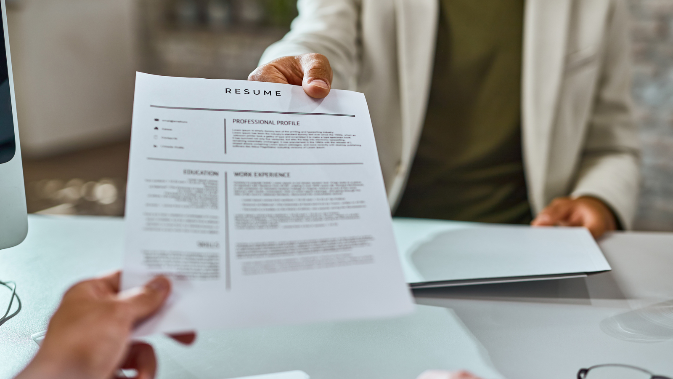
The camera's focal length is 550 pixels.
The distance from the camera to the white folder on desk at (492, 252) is 64.3 centimeters.
